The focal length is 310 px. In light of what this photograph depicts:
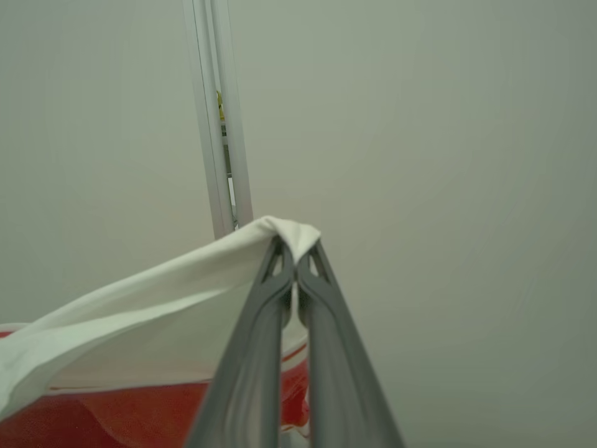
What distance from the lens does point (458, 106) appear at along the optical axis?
0.526 m

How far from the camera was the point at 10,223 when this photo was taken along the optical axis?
59.2 centimetres

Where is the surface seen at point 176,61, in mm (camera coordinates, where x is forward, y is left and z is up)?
(558, 226, 301)

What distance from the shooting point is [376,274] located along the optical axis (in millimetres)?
560

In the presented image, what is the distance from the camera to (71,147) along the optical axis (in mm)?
577

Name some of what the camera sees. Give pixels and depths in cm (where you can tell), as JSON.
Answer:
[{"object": "post", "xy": [217, 124], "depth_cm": 56.8}, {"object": "white sleeve", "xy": [121, 323]}]

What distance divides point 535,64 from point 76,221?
0.885 meters

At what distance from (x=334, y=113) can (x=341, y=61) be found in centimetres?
9.2

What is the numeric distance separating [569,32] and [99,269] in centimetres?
95.7

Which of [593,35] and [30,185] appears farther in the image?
[30,185]

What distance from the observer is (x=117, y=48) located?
1.836 ft

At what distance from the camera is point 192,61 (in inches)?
21.92

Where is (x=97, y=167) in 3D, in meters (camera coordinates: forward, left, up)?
(0.578, 0.383, 0.109)

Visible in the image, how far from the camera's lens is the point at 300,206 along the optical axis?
1.860 ft

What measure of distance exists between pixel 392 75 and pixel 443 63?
89 millimetres

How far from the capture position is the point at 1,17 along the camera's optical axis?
561 millimetres
